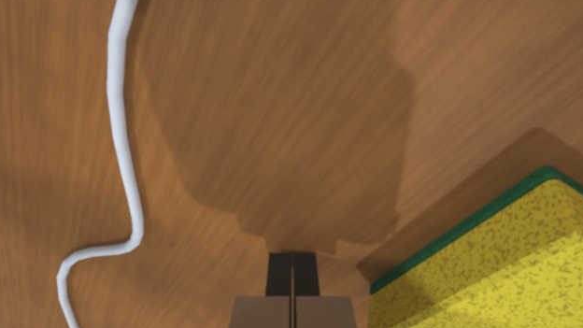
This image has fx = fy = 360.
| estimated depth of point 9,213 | 22 cm |
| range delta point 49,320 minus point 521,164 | 20 cm |
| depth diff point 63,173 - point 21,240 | -5 cm |
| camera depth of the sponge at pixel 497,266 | 11 cm |
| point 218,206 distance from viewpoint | 17 cm |
